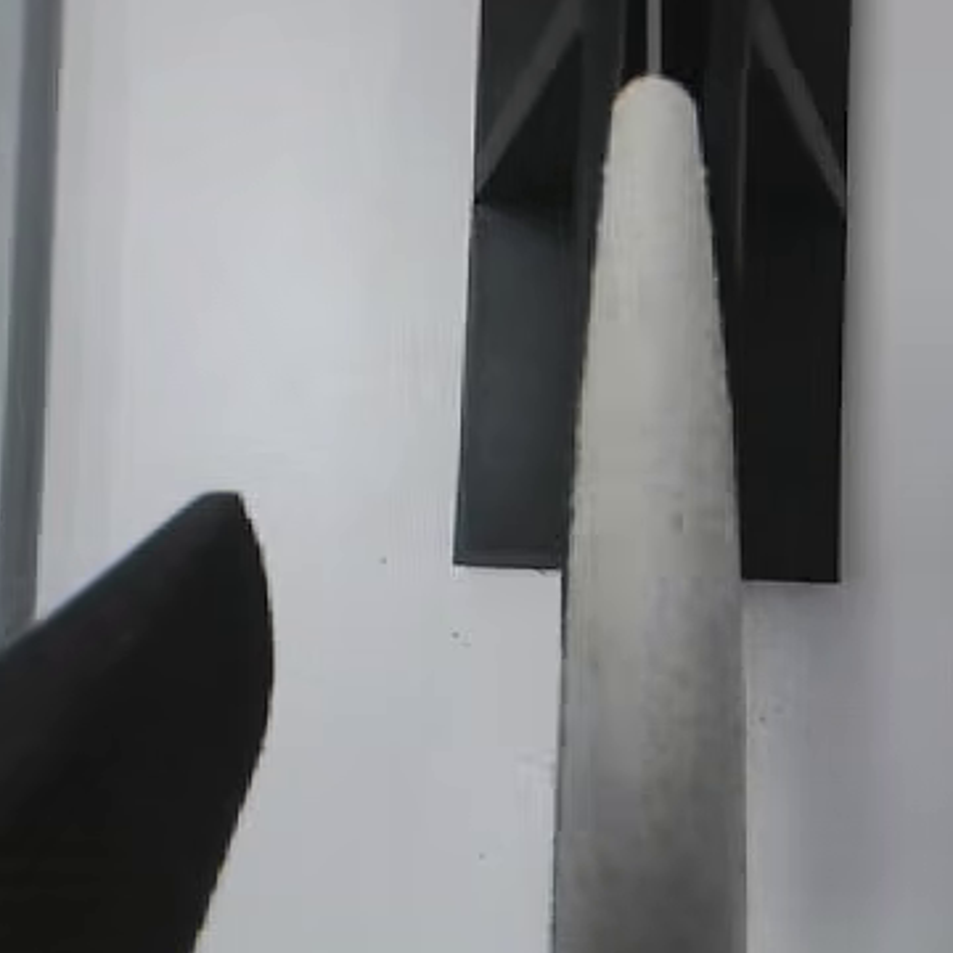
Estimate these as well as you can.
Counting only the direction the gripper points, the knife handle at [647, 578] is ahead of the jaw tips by 0.7 centimetres.
